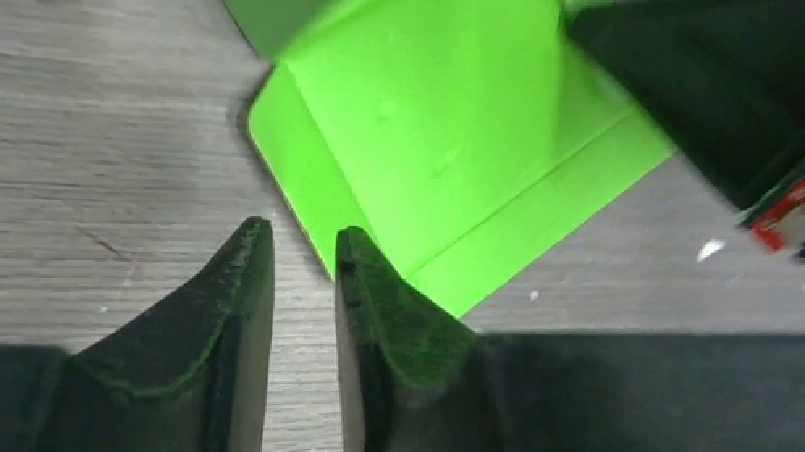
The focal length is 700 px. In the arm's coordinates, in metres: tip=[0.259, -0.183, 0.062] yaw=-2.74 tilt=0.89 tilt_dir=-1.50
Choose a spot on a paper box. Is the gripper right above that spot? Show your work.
Paper box: pixel (446, 136)
Spot straight below the gripper: (234, 212)
Offset right in the image ~ 0.069 m
Offset up in the image ~ 0.021 m
Image right, in the arm's axes = (cos(yaw), sin(yaw)) = (cos(-2.74), sin(-2.74)) = (-0.920, -0.391)
Image up, in the arm's axes = (-sin(yaw), cos(yaw)) = (0.391, -0.920)
Move = offset right * image right + offset up * image up = 0.069 * (-0.920, -0.391) + 0.021 * (0.391, -0.920) = (-0.055, -0.046) m
Target = tip + move = (0.259, -0.183) + (-0.055, -0.046) = (0.204, -0.229) m
Length of the move = sqrt((-0.055)**2 + (-0.046)**2) = 0.072 m
Lined up (within 0.02 m)? 0.072 >= 0.02, so no
